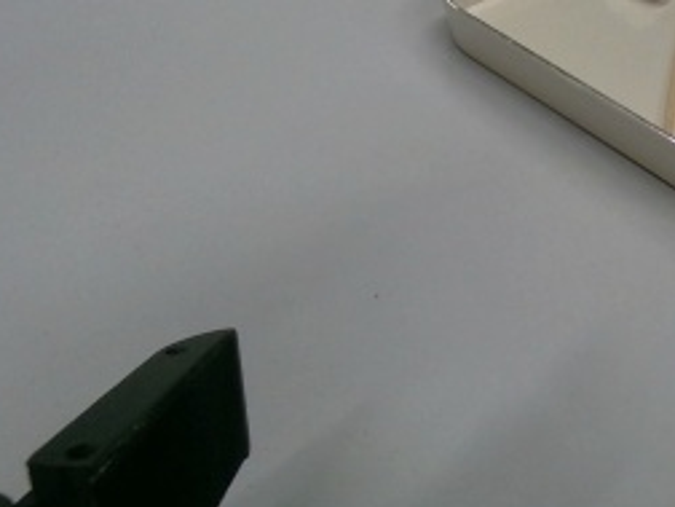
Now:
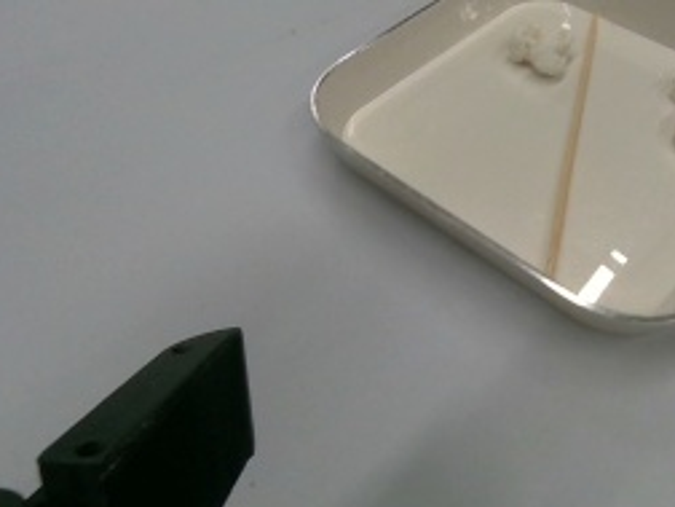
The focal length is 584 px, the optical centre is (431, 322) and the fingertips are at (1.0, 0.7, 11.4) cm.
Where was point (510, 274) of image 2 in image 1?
[624, 151]
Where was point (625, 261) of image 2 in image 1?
out of view
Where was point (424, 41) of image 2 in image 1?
out of view
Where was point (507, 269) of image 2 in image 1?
[622, 144]
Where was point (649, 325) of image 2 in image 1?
out of view
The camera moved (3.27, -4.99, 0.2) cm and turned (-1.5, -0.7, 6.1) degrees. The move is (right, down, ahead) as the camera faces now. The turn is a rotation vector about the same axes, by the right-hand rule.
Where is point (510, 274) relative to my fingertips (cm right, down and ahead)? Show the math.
Same point in image 1: (624, 151)
Lens distortion: small
Without the rotation = (624, 151) rotated by (1.5, 0.7, -6.1) degrees = (613, 113)
Shift in y = 113 - 274 = -161 px
Pixels from centre = 113 - 322 = -209 px
Depth = (focal length * move down - pixels from centre * move ahead) / shift = (584 * (-4.99) - (-209) * 0.2) / (-161) = (-2914.16 - (-41.8)) / (-161) = -2872.36 / (-161) = 17.8 cm
Right of the camera = (x - centre x) * depth / focal length = (510 - 431) * 17.8 / 584 = 2.4 cm
Down from the camera = (y - centre y) * depth / focal length = (274 - 322) * 17.8 / 584 = -1.5 cm
From the fingertips = (right, down, depth) - fingertips = (2.4, -1.5, 17.8) - (1.0, 0.7, 11.4) = (1.4, -2.2, 6.4) cm
If I closed now, would that point be between the fingertips? no
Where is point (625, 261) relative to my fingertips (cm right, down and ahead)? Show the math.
Same point in image 1: out of view, so can't triangulate
Depth: about 18.1 cm
Right of the camera = (x - centre x) * depth / focal length = (625 - 431) * 18.1 / 584 = 6.0 cm
Down from the camera = (y - centre y) * depth / focal length = (261 - 322) * 18.1 / 584 = -1.9 cm
From the fingertips = (right, down, depth) - fingertips = (6.0, -1.9, 18.1) - (1.0, 0.7, 11.4) = (5.0, -2.6, 6.7) cm
If I closed now, would that point be between the fingertips? no
